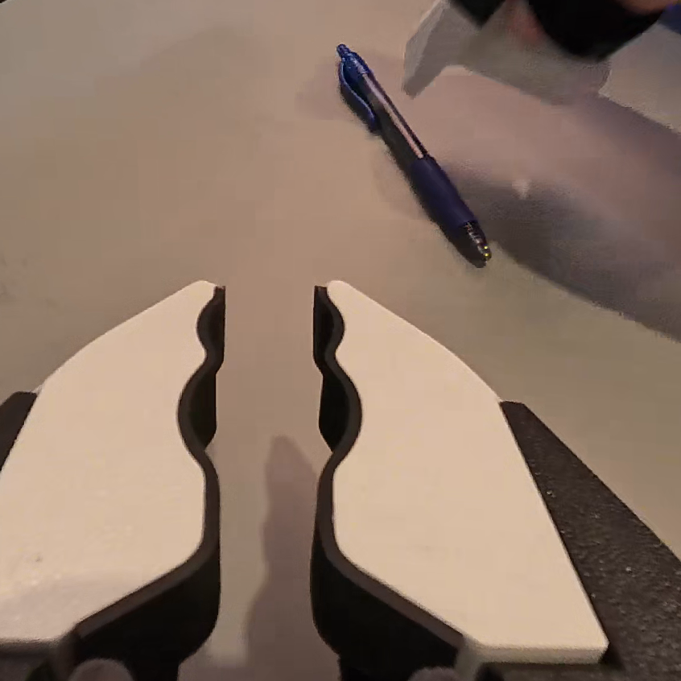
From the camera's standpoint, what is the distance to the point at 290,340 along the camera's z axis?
0.830 feet

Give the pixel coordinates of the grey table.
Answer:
(88, 183)

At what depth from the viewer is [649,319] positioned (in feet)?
0.826

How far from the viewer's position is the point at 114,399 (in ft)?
0.297

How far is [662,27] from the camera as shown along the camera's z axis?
0.323 metres

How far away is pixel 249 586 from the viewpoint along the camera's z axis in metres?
0.212

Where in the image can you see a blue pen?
(410, 154)

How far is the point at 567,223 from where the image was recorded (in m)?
0.274

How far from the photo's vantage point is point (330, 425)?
0.114m

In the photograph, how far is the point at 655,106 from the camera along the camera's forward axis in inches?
11.82
